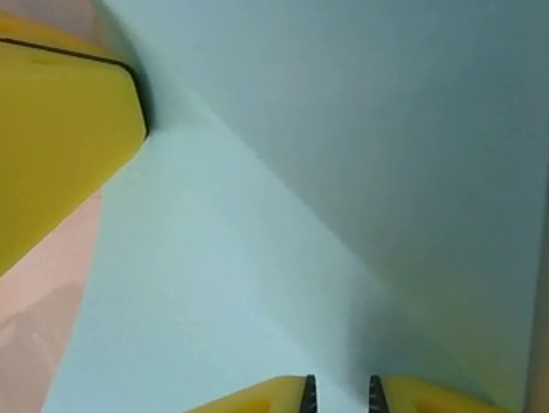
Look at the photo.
Query: Depth check: which is nearer the camera, point (190, 269) or point (471, 90)?
Result: Point (471, 90).
Query: From where this photo was taken, how far away is point (5, 246)?
Result: Estimated at 9.9 cm.
Query: How long would a straight line from point (471, 90) to point (284, 217) be?
Result: Close to 4.0 cm.
Query: please estimate depth for point (42, 89)
Result: About 9.8 cm.
